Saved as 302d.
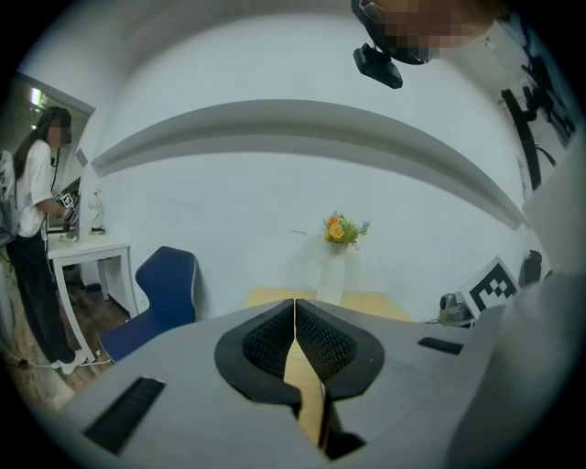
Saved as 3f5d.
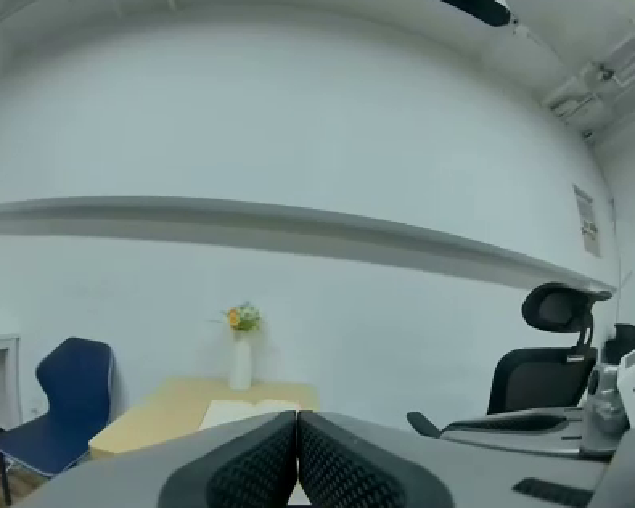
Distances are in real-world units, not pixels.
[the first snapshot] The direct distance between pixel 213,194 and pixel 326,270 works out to 24 inches.
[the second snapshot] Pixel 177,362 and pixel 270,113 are 48 inches apart.
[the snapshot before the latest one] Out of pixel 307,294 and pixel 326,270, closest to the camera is pixel 326,270.
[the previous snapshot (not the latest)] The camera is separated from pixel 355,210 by 22 inches.
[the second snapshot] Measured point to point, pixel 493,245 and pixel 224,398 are 57 inches apart.
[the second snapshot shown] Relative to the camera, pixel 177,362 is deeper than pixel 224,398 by 7 inches.
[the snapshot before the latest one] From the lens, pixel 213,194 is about 24 inches away.
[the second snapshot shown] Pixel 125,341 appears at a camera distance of 34 inches.
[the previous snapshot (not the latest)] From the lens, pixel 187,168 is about 24 inches away.
